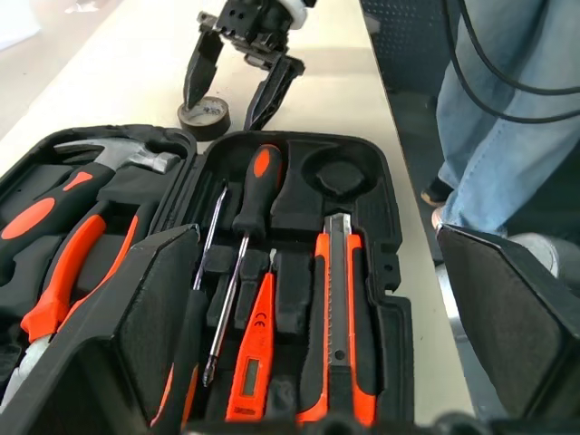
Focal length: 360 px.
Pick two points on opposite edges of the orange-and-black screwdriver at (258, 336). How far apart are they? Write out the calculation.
Physical size ≈ 1.5 cm
Opposite edges: (244, 334), (273, 339)
Size in the image = sqrt((273 - 244)^2 + (339 - 334)^2) = 29 px
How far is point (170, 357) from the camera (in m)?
0.080
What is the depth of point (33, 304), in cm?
20.1
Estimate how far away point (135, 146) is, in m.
0.292
